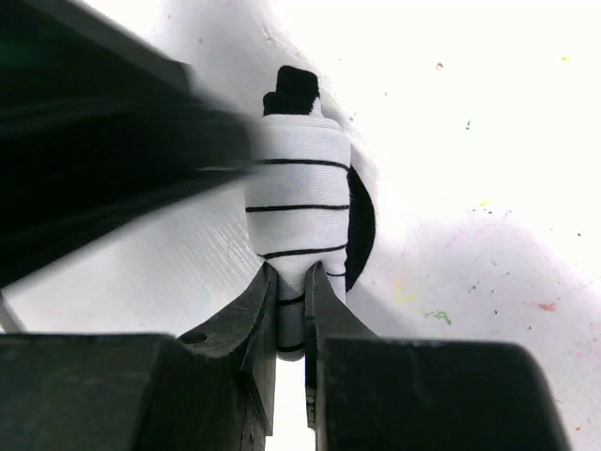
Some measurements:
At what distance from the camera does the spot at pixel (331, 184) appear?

Roughly 131 millimetres.

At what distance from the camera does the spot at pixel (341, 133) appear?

Roughly 132 millimetres.

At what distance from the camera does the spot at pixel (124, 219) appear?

Roughly 76 millimetres.

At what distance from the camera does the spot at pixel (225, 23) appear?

Roughly 171 millimetres.

